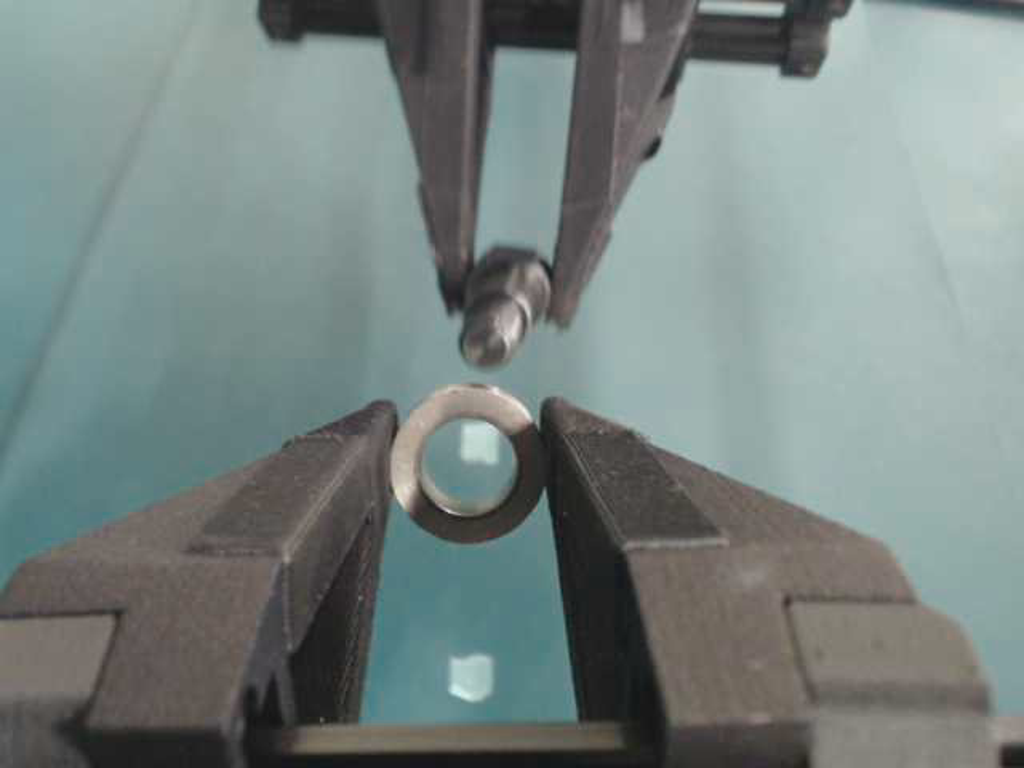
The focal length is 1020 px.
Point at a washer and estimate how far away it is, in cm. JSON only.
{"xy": [468, 525], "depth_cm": 15.7}
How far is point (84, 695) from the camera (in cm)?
6.9
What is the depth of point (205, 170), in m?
0.396
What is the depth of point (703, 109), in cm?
45.5
